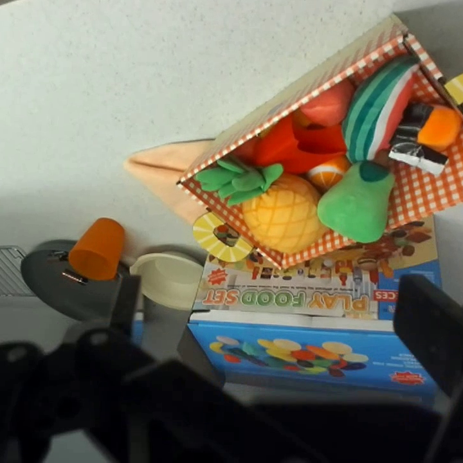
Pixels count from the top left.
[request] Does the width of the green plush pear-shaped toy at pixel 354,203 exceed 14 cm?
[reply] no
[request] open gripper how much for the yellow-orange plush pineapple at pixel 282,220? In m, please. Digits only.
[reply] 0.084
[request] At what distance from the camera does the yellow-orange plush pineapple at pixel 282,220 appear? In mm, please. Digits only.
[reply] 509
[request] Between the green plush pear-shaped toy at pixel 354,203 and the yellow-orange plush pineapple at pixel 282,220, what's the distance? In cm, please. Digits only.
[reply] 7.6
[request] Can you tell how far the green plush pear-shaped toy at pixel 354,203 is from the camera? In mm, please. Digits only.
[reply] 468
